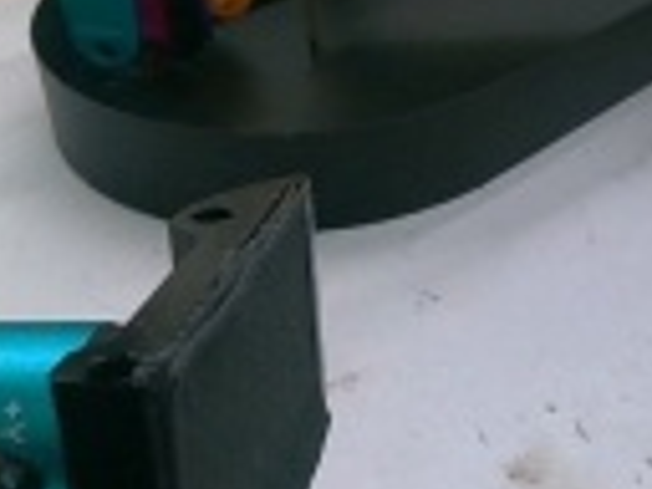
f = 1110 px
Q1. how far away is point <303, 104> from point <343, 252>
Report lengths in centimeters. No need to be exact. Don't use digits.
A1. eight centimetres

Q2. Could you check which is nearer to the camera, point <343, 252> or point <226, 420>?
A2. point <226, 420>

Q3. Now find how far point <603, 292> is from point <216, 364>. Report lengths in centimeters. No need to be exact. Don't use digits.
A3. nineteen centimetres

Q4. Could you work out the distance between point <124, 124> and point <129, 410>, in centimeters? No need to be exact. Don't use digits.
A4. twenty-two centimetres

Q5. Find the difference in distance from the camera, point <303, 104> versus point <129, 410>. Report lengths in centimeters. No need to be exact. Don't use digits.
A5. twenty-seven centimetres

Q6. Quick one: point <216, 364> nearer the lens than point <124, 124>? Yes or no?
A6. yes

